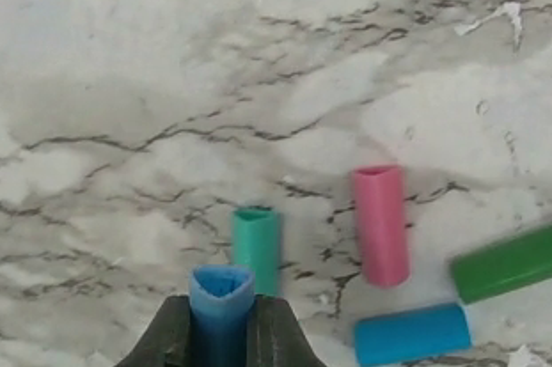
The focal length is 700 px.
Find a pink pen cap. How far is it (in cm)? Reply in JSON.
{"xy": [380, 185], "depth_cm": 17.6}
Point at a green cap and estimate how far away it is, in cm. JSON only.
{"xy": [542, 256], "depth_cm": 17.3}
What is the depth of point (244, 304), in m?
0.133
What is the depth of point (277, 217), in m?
0.192
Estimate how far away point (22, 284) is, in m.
0.215
